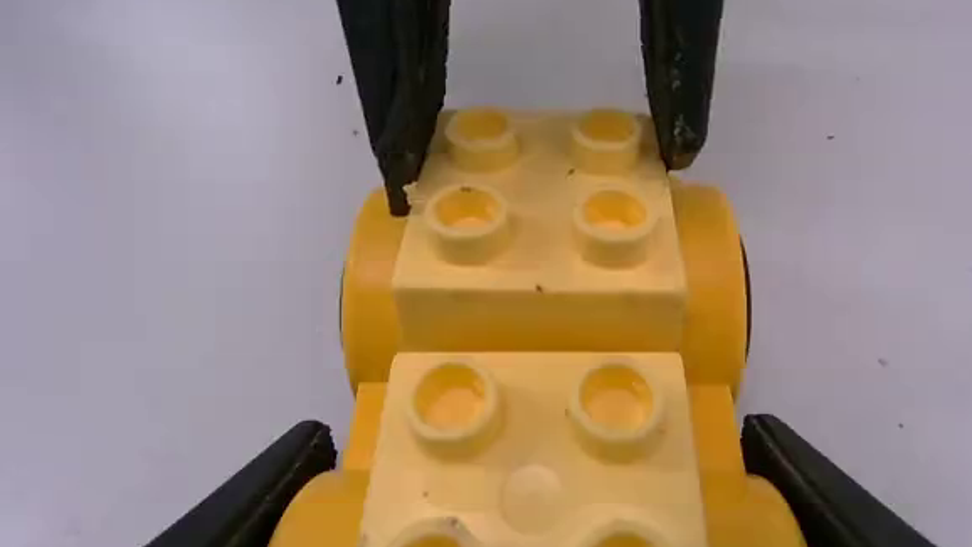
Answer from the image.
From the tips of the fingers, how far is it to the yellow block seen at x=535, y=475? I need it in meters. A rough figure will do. Something like 0.03m.
